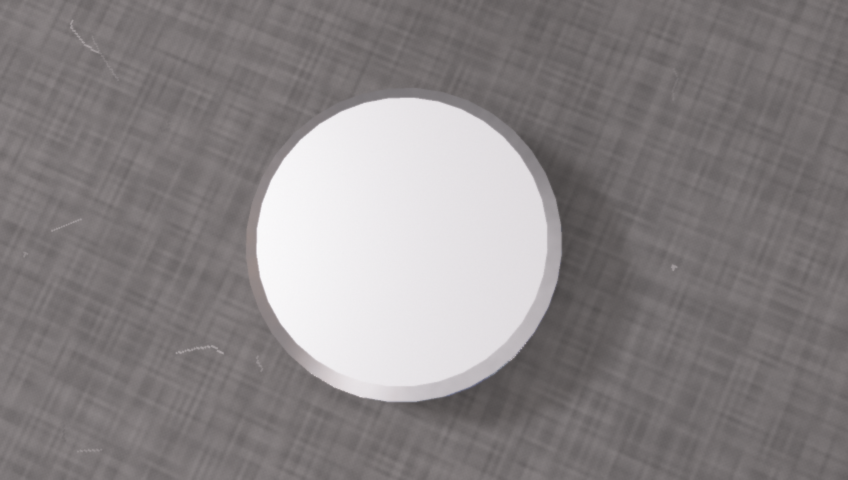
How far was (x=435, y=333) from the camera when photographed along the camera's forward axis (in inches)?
10.05

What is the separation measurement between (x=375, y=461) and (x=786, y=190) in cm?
14.4

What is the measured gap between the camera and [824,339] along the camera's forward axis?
282 mm

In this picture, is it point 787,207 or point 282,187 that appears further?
point 787,207

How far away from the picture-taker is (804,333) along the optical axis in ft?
0.928

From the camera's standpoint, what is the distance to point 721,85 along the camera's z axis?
0.295 m

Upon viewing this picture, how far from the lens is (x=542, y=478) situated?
282mm

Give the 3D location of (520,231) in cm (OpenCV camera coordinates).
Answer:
(2.5, -0.2, 25.8)

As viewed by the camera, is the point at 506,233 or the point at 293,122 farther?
the point at 293,122

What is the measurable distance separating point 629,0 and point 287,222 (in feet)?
0.416

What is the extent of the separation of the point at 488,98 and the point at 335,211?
67 millimetres

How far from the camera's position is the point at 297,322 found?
0.258 meters

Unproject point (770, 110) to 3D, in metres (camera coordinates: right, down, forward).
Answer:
(0.103, -0.039, 0.293)

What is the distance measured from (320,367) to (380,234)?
38mm

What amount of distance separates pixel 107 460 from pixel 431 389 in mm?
106

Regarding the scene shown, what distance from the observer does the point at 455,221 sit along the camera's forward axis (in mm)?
259

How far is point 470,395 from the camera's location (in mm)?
287

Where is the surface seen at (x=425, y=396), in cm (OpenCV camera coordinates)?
(0.0, 4.1, 25.6)

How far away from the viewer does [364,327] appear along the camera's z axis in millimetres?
257

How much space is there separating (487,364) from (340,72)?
0.348ft
